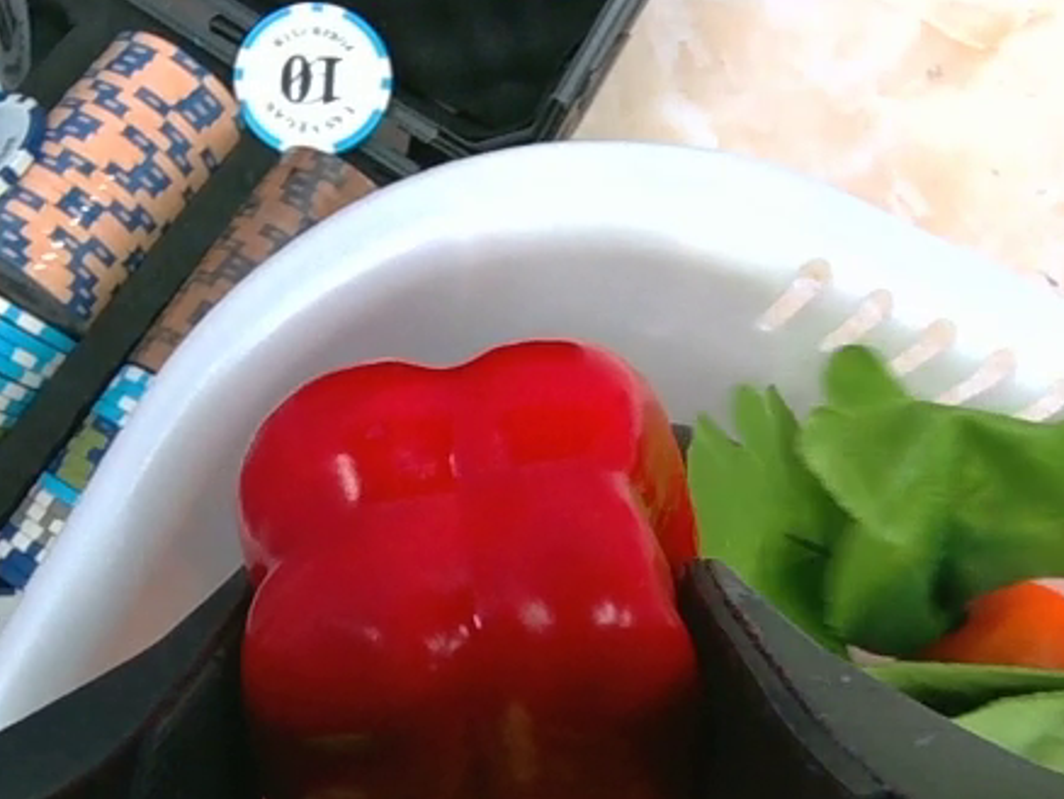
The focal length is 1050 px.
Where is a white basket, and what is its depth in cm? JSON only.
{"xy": [683, 256], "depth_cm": 17.5}
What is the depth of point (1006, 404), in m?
0.18
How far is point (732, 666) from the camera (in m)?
0.11
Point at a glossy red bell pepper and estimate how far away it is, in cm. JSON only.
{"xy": [462, 496], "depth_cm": 11.0}
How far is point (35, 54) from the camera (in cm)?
27.5
